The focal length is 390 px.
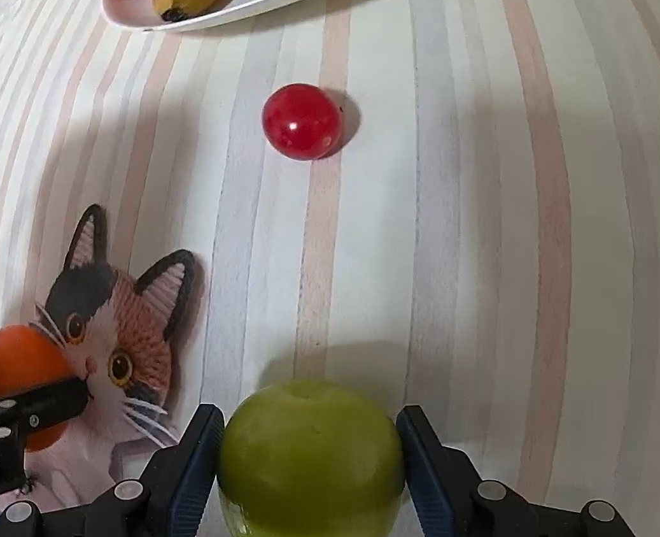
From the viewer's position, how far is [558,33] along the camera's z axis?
0.460ft

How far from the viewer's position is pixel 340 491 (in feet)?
0.28

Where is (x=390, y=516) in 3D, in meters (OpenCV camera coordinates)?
(0.018, 0.067, 0.092)

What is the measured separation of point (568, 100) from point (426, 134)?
0.223ft

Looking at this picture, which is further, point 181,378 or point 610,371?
point 181,378

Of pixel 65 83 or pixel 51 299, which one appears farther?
pixel 65 83

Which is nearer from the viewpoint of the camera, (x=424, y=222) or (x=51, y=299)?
(x=424, y=222)

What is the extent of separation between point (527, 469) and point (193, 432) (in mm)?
119

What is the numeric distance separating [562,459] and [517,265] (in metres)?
0.08

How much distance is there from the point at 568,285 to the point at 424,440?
3.25 inches

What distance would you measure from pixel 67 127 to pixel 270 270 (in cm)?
18.1

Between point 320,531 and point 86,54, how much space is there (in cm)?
31.0

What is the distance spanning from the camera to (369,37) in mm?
160

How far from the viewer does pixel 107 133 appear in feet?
0.63

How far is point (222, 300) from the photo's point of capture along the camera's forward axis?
0.521 feet

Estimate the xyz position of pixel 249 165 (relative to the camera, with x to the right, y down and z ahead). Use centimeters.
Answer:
(-3.4, -4.5, 16.5)

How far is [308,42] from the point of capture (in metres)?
0.17

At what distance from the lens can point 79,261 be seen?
0.601 ft

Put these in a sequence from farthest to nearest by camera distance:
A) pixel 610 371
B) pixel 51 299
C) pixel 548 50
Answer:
pixel 51 299 → pixel 548 50 → pixel 610 371

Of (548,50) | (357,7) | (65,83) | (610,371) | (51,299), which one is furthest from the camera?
(65,83)

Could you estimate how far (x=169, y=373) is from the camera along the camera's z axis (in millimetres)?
159

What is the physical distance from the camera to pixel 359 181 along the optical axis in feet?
0.50

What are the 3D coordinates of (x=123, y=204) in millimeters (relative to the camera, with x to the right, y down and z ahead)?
(-104, -35, 180)
